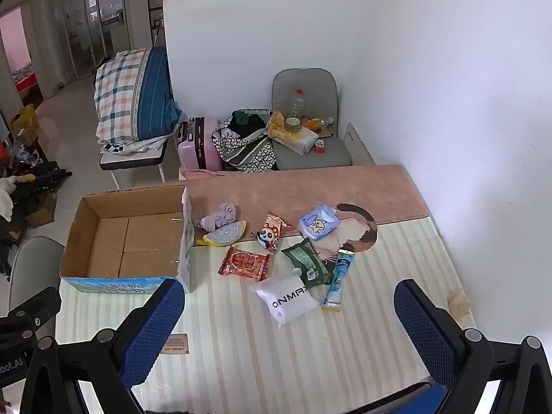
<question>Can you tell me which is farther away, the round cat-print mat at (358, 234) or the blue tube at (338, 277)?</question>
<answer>the round cat-print mat</answer>
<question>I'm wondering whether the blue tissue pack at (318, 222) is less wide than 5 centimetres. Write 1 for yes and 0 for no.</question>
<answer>0</answer>
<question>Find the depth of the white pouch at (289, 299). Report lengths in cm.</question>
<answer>52.5 centimetres</answer>
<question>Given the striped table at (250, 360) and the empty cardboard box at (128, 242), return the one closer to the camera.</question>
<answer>the striped table</answer>
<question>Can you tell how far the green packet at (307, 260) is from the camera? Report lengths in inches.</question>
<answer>23.9 inches</answer>
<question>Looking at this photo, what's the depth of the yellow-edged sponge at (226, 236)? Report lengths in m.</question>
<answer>0.632 metres</answer>
